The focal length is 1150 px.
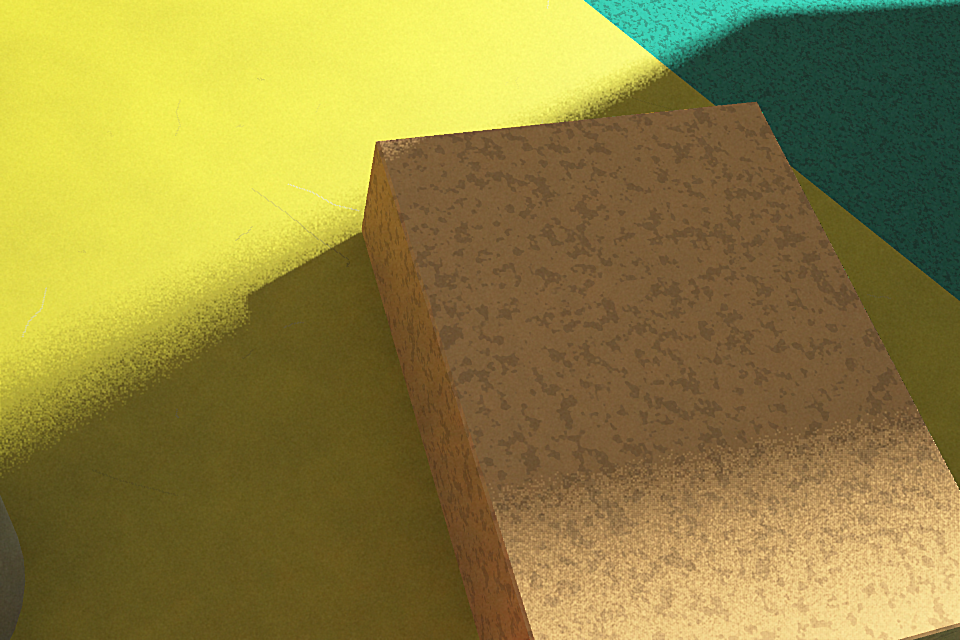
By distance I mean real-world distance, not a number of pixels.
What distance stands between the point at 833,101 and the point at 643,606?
0.25 meters

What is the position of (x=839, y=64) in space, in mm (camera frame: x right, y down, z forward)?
(144, -102, 459)

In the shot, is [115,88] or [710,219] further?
[115,88]

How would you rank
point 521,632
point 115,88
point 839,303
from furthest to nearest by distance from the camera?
point 115,88 → point 839,303 → point 521,632

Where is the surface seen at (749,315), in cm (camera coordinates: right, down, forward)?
(7.6, -0.1, 32.5)

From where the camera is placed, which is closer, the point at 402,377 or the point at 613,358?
the point at 613,358

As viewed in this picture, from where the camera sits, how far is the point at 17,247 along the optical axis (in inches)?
13.60

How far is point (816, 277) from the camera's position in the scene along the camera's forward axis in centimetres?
33.7

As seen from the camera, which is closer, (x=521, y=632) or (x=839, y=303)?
(x=521, y=632)

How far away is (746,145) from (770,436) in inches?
4.03

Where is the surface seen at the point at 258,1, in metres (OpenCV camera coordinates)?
(-0.081, -0.116, 0.418)

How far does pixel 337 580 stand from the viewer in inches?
12.18

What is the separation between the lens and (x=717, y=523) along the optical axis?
28.8 cm

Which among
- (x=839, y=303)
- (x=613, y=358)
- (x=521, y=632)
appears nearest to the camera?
(x=521, y=632)

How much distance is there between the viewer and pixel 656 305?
0.32 m

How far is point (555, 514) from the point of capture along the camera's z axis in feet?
0.92

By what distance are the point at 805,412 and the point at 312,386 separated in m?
0.14

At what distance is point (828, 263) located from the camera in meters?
0.34

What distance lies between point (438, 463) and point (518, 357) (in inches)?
1.62

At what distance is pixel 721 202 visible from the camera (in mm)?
346

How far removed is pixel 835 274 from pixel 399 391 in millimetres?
134

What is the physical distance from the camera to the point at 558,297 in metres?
0.32
